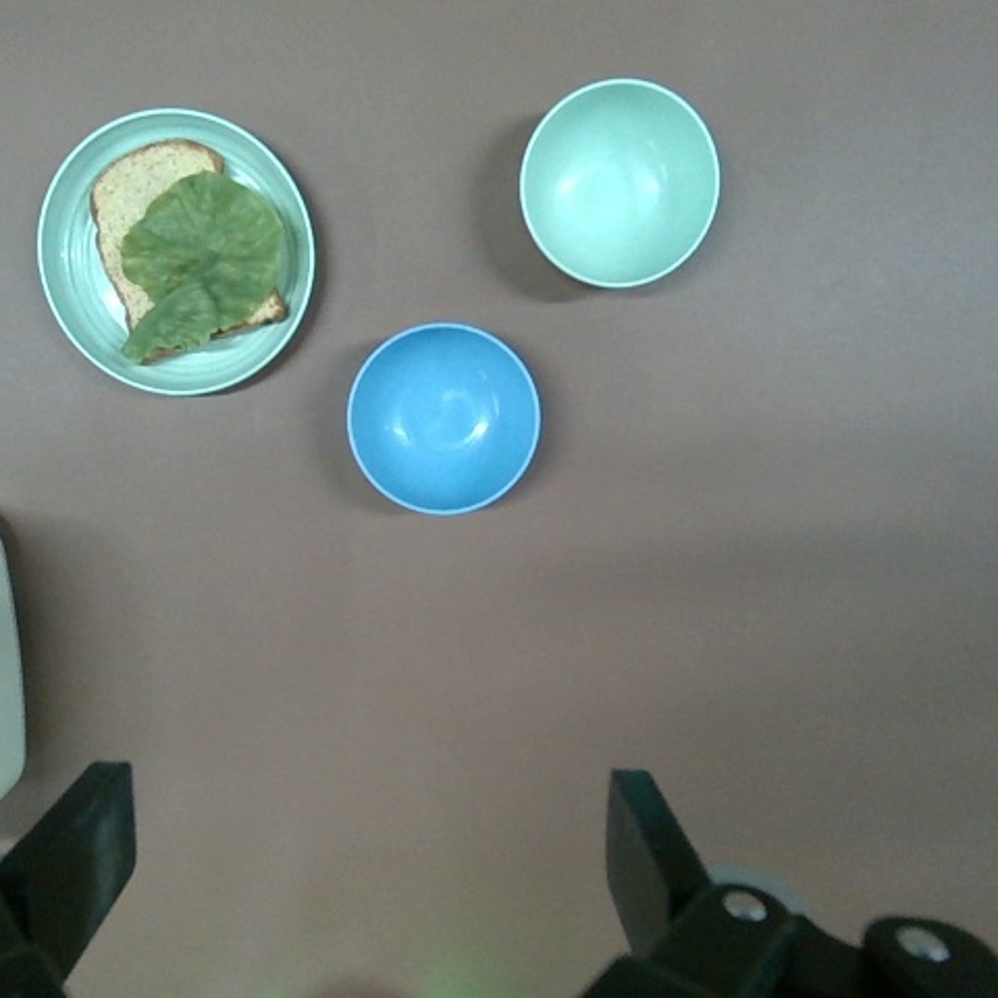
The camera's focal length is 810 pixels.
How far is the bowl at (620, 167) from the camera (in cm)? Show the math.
Real size ≈ 13.5 cm
Edges: (619, 80), (619, 285)
Apparent size = 285 - 80 = 205 px
Distance = focal length * real size / apparent size = 810 * 13.5 / 205 = 53.3 cm
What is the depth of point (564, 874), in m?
0.69
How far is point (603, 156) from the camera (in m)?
0.58
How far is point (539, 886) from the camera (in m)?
0.69
